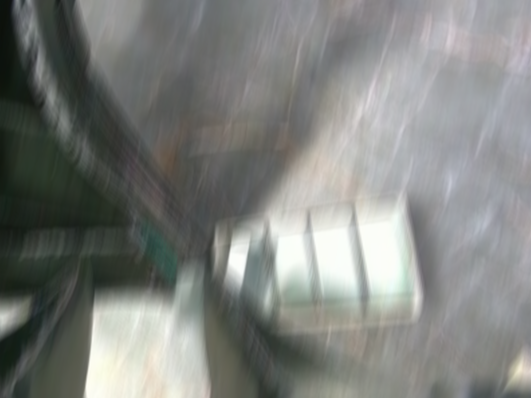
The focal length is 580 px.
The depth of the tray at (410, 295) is 17.0 centimetres.
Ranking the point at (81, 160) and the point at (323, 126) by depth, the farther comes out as the point at (323, 126).
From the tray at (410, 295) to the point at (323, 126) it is 5.5 centimetres.
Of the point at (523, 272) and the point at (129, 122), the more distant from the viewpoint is the point at (129, 122).
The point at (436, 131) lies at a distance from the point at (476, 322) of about 5.3 centimetres.
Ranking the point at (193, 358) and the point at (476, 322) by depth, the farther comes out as the point at (193, 358).
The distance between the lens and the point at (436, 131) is 17.3 centimetres.
